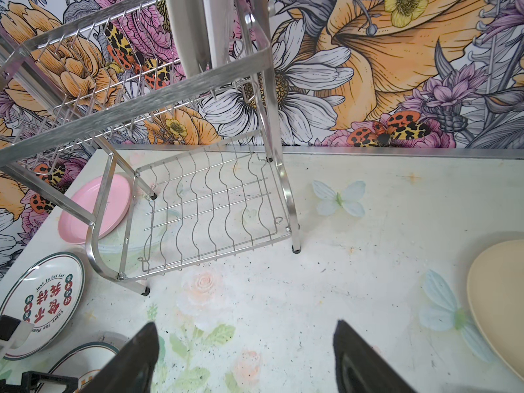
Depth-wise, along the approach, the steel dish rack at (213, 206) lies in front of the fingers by 39.4 centimeters.
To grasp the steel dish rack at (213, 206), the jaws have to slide left.
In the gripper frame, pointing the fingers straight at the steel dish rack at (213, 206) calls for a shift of 6.9 centimeters to the left and 13.9 centimeters down.
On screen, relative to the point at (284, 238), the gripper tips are lower.
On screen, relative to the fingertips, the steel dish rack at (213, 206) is higher.
